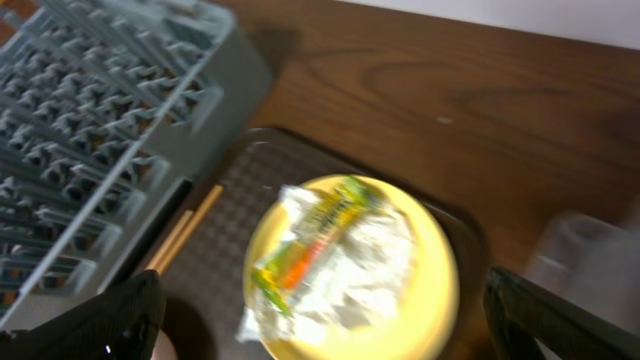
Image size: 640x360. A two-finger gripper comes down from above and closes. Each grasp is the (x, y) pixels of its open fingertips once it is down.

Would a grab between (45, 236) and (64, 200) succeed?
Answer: Yes

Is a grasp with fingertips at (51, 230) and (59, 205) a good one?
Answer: Yes

